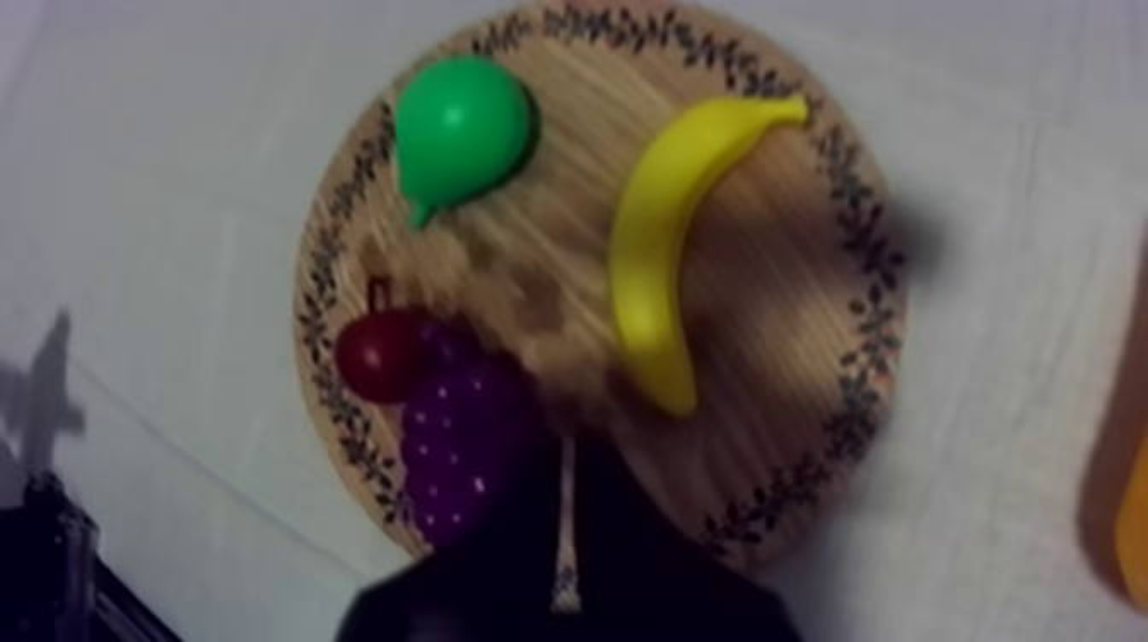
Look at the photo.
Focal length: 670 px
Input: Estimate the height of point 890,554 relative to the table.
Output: 0 mm
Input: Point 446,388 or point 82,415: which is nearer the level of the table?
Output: point 82,415
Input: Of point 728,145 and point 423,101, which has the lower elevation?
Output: point 728,145
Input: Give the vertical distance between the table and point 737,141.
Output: 30 mm
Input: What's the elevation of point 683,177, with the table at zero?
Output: 37 mm
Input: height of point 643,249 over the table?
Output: 39 mm
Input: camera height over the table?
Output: 297 mm
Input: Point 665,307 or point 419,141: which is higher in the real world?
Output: point 419,141
